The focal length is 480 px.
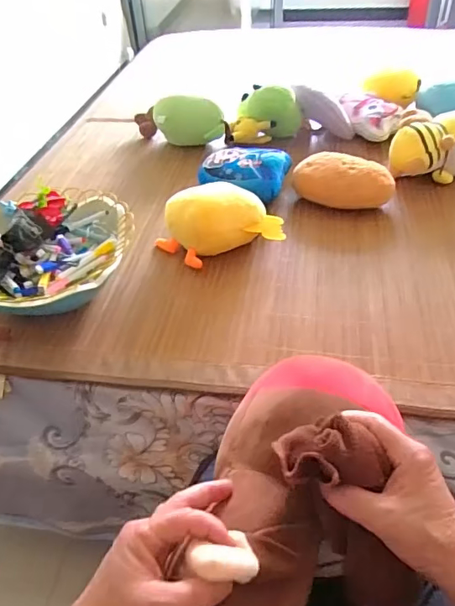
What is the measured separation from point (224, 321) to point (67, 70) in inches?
85.49

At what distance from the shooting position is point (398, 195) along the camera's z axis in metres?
0.99

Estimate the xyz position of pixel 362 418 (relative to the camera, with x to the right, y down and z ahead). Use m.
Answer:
(0.105, 0.090, 0.374)

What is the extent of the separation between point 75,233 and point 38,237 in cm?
6.7

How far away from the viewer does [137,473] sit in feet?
2.33

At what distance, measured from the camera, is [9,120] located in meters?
2.02

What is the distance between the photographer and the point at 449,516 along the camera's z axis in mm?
326

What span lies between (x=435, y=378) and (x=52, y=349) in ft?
1.82

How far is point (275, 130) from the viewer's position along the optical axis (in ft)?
3.89

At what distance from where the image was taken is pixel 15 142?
203.8 cm

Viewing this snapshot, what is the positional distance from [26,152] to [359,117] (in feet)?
4.90

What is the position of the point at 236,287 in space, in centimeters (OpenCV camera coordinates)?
(1.5, -2.6, 79.9)

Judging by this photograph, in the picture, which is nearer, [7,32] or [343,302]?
[343,302]

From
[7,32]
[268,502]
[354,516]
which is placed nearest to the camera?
[354,516]

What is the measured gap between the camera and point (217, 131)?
1.18 metres

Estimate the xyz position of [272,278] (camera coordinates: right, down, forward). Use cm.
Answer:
(7.6, -4.2, 81.5)

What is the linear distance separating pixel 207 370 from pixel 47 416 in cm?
26.1

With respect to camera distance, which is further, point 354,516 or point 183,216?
point 183,216

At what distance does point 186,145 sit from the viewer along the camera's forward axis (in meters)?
1.22

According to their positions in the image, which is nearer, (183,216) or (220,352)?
(220,352)

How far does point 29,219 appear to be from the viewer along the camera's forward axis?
760 mm

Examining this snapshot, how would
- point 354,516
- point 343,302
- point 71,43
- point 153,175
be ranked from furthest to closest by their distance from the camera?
point 71,43 > point 153,175 > point 343,302 > point 354,516

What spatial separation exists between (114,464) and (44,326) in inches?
9.63
